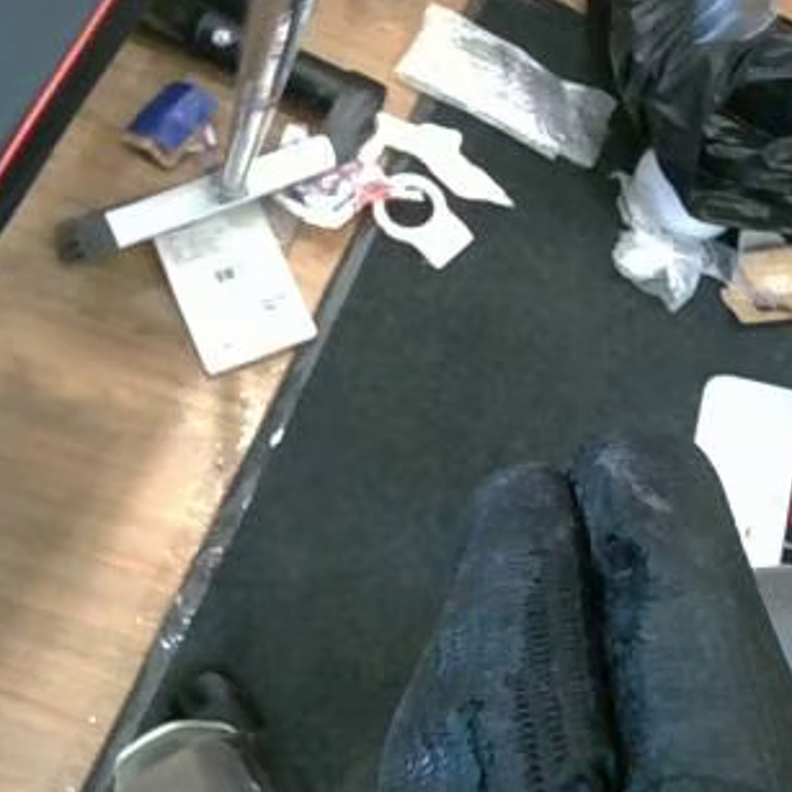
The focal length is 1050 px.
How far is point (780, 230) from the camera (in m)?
0.937
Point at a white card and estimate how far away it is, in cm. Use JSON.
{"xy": [236, 292], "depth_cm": 85.4}
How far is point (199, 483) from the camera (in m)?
0.811
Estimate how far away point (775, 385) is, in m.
0.947
